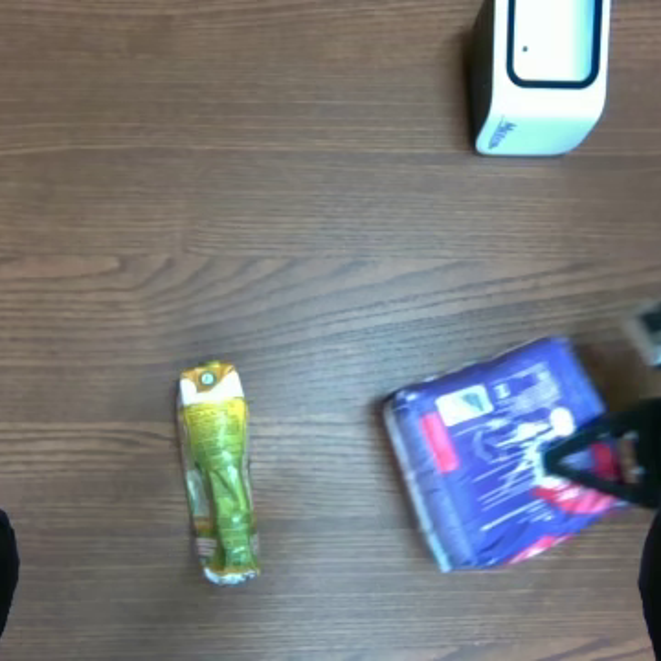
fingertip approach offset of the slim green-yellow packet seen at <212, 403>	0.249 meters
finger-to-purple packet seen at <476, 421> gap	0.313 meters
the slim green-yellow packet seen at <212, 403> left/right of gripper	Left
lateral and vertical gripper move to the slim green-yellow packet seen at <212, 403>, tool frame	Left by 0.068 meters and down by 0.134 meters
